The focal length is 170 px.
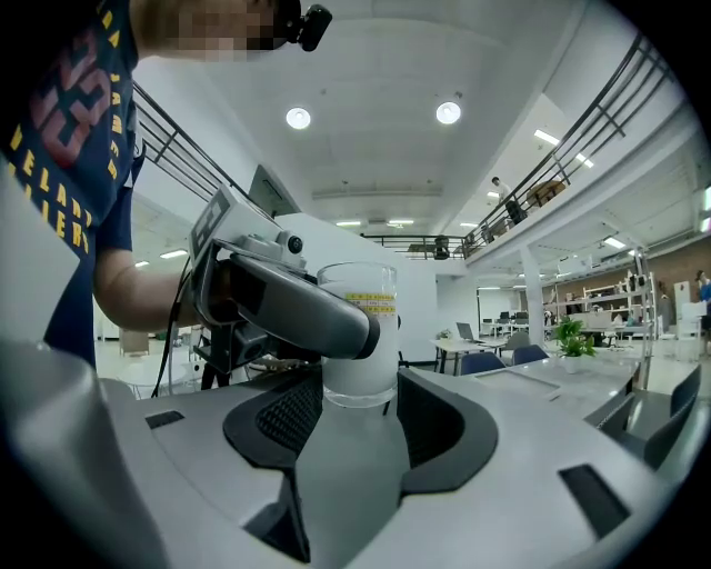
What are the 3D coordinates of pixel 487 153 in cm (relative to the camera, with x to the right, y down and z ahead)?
(354.4, -359.8, 308.6)

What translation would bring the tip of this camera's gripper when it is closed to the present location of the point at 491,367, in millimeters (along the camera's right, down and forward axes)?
(964, 508, 815)

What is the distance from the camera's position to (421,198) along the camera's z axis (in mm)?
6651

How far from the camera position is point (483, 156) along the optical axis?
10.624ft

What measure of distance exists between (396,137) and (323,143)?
90.94 inches

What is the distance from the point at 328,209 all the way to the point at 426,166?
4665mm

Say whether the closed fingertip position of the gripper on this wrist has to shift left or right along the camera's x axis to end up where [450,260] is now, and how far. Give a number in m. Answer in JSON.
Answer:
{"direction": "right", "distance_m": 3.196}

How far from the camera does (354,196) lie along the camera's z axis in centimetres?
669.2

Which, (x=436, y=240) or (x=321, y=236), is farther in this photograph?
(x=436, y=240)

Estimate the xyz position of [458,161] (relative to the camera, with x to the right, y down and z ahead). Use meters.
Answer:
(3.510, -4.298, 4.397)

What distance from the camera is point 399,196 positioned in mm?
6619

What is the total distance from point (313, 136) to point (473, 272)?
6882 millimetres

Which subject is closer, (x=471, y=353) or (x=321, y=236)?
(x=471, y=353)

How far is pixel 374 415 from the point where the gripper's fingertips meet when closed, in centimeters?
210.6

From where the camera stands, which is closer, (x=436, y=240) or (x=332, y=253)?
(x=332, y=253)

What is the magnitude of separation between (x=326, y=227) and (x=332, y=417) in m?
3.600

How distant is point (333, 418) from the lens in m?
1.652

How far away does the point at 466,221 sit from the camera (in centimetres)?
701.9

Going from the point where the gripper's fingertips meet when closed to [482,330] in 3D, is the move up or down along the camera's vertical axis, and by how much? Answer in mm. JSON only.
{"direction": "down", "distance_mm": 2088}

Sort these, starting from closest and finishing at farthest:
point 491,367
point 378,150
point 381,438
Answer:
point 491,367, point 381,438, point 378,150

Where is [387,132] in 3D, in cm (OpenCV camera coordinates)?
(97.0, -472.5, 400.0)

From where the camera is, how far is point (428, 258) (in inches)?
215.15

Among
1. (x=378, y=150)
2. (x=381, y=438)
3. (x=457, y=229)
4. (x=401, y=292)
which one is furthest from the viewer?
(x=457, y=229)

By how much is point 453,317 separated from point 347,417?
5576 millimetres

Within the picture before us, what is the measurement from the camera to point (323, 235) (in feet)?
12.138

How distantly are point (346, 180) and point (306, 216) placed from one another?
350.7 cm

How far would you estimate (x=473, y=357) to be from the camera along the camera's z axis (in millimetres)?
977
